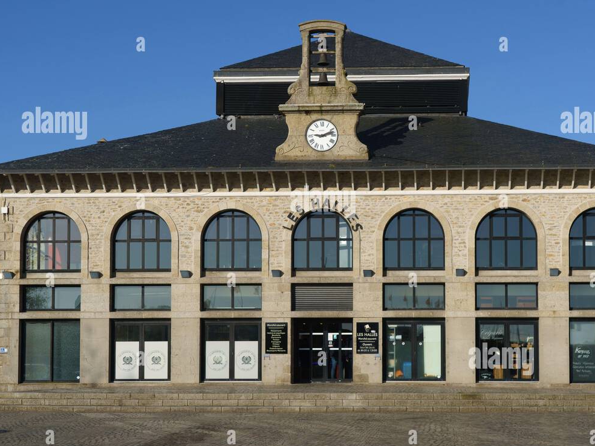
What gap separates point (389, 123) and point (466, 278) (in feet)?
27.1

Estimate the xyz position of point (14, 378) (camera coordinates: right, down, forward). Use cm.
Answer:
(-1023, 563, 3499)

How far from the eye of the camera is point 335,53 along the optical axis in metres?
35.7

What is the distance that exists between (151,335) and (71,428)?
35.1 feet

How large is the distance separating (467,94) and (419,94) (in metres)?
2.04

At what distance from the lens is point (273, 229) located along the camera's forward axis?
34.6 m

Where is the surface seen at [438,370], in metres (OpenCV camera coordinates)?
(4.99, 5.22, 33.81)

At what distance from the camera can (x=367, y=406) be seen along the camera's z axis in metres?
28.6

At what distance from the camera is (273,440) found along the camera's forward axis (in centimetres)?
2130

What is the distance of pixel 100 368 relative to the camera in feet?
114

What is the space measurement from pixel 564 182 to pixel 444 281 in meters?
5.46

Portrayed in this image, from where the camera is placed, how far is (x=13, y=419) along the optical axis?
88.8 ft

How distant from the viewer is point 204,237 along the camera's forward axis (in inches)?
1377

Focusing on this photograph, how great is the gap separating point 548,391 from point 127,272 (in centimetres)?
1539

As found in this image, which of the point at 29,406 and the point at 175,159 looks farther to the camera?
the point at 175,159

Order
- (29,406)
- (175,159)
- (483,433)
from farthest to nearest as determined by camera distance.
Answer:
(175,159)
(29,406)
(483,433)

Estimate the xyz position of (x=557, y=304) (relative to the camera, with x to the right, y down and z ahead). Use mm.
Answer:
(9036, 2851, 33220)

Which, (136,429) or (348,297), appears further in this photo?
(348,297)

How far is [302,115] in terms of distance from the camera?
115 ft

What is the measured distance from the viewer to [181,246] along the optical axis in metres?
34.8

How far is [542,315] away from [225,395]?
11598mm

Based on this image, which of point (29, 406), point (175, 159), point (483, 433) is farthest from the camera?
point (175, 159)
